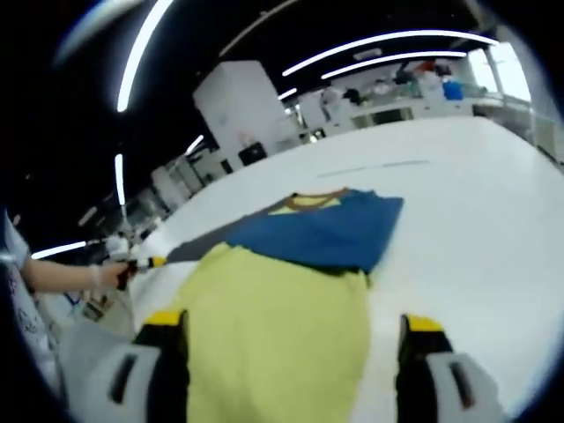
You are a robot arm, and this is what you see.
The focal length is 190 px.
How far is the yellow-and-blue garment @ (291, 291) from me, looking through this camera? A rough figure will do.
20 cm
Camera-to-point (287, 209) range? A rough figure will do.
38 cm
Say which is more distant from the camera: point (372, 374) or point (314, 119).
point (314, 119)
